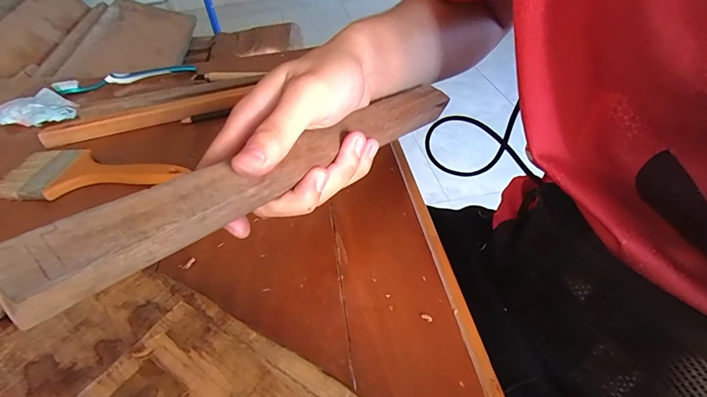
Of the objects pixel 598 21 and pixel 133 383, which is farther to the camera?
pixel 598 21

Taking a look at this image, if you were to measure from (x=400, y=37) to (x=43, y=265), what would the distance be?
0.28 m

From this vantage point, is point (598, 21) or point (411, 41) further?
point (411, 41)

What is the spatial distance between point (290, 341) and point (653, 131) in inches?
9.27

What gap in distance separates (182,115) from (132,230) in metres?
0.31

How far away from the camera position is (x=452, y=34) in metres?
0.36

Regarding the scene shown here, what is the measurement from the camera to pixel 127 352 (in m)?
0.18

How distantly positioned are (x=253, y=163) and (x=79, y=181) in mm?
265

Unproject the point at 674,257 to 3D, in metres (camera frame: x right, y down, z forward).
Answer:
(0.186, 0.034, 0.226)

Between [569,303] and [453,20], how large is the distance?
0.26m

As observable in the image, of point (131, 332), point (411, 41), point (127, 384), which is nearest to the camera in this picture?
point (127, 384)

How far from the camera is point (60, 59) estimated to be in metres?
1.15

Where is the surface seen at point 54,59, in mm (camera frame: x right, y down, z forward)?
(-915, -424, 1142)

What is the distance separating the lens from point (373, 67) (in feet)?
0.93

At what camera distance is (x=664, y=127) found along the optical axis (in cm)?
20.7

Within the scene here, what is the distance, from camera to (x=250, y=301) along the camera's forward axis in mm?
248

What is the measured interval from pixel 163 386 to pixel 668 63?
0.28 meters

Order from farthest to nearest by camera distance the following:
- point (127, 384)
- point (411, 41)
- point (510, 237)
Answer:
point (510, 237) → point (411, 41) → point (127, 384)

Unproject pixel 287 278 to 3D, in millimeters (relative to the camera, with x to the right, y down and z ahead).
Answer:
(-46, 55, 262)

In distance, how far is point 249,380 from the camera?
0.17m

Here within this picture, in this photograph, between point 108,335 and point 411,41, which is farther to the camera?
point 411,41

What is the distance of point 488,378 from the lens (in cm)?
20.7

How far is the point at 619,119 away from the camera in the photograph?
8.84 inches
